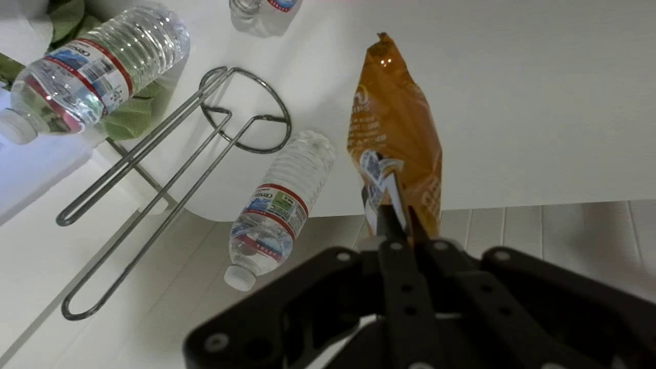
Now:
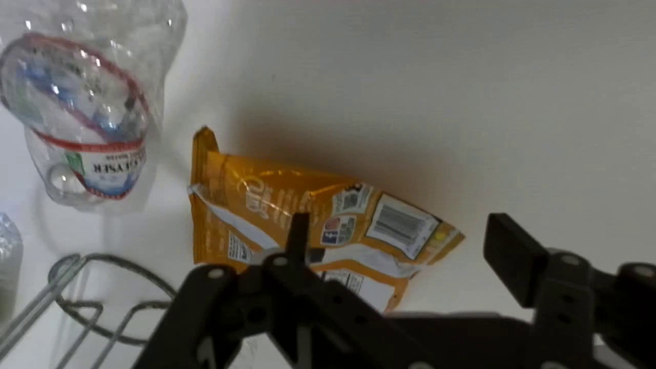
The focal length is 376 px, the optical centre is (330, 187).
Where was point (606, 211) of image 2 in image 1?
[624, 79]
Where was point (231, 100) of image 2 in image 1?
out of view
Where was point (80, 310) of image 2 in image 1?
[214, 115]
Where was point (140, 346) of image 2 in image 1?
[249, 152]
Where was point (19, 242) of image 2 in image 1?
[188, 51]
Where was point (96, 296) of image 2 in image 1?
[229, 104]
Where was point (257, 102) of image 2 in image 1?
out of view
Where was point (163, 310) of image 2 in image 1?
[278, 126]
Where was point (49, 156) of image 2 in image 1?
out of view
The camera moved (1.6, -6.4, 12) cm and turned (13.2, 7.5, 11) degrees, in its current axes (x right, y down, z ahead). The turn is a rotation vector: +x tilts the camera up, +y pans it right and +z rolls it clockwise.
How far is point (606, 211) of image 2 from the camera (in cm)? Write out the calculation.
Match in image 1: (624, 79)
Lens distortion: small
With the camera's turn undone = (624, 79) rotated by (-13.2, -7.5, -11) degrees = (526, 131)
Shift in x = 526 − 606 = -80 px
Pixels from centre = 526 − 330 = 196 px
Depth = (focal length × move right − pixels from centre × move ahead) ÷ shift = (376 × 1.6 − 196 × 12) ÷ (-80) = (601.6 − 2352) ÷ (-80) = -1750.4 ÷ (-80) = 21.9 cm
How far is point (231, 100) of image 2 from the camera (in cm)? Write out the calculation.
Match in image 1: out of view, so can't triangulate
Depth by eye ≈ 20.8 cm
